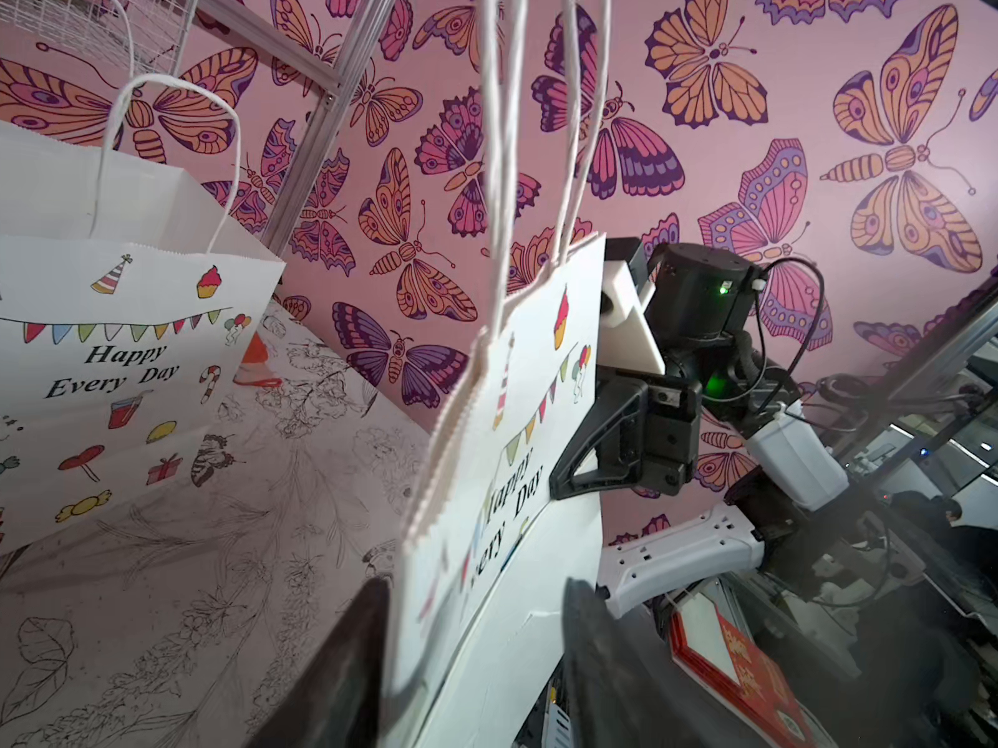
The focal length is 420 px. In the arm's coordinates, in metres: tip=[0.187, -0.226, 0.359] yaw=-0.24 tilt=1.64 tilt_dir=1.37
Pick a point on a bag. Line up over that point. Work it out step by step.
Bag: at (77, 320)
Going straight down, the gripper lands: below the image
Offset right in the image ~ -0.217 m
Offset up in the image ~ 0.184 m
Image right, in the arm's axes = (cos(yaw), sin(yaw)) = (cos(-0.24), sin(-0.24)) = (0.971, -0.238)
Image up, in the arm's axes = (-sin(yaw), cos(yaw)) = (0.238, 0.971)
Move = offset right * image right + offset up * image up = -0.217 * (0.971, -0.238) + 0.184 * (0.238, 0.971) = (-0.167, 0.230) m
Target = tip + move = (0.187, -0.226) + (-0.167, 0.230) = (0.020, 0.004) m
Distance to move = sqrt((-0.167)**2 + 0.230**2) = 0.284 m
Lined up to begin with (within 0.02 m)? 0.284 >= 0.02, so no
